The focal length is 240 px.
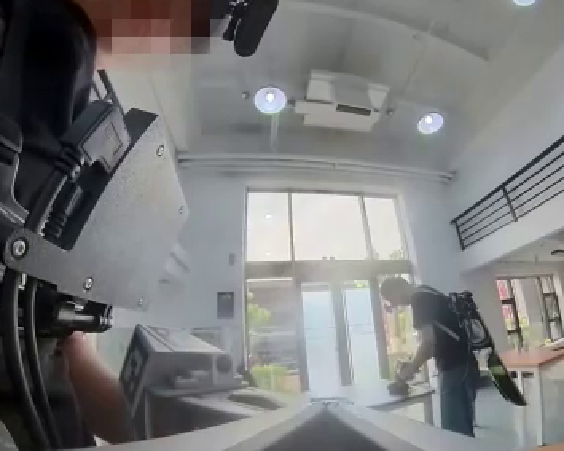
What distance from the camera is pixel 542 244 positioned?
3419 mm

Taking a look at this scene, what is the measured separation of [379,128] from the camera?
6091 millimetres

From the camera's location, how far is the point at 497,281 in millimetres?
5136

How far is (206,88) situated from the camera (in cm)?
521.5

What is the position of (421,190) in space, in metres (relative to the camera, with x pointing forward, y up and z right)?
(6.271, 1.150, 3.921)

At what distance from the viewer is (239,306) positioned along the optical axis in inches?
182.87

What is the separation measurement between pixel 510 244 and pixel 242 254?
232.72 inches

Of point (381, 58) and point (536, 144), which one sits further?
point (381, 58)

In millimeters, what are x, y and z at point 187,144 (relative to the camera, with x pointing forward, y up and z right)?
(5699, 1940, -2234)

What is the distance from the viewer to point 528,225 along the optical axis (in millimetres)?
3427

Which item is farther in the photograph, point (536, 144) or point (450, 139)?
point (450, 139)

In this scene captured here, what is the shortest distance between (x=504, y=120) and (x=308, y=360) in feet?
23.346

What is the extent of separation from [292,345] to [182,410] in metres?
5.014

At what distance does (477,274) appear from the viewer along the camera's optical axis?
16.802ft

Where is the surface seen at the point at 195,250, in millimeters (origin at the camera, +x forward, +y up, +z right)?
(5113, -499, -1855)

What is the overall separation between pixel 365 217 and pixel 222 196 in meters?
3.635

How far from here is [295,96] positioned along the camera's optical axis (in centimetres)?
547.9

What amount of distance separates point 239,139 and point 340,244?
3.611 m

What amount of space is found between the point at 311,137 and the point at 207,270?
13.549 feet

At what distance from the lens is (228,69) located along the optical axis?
490.9 cm
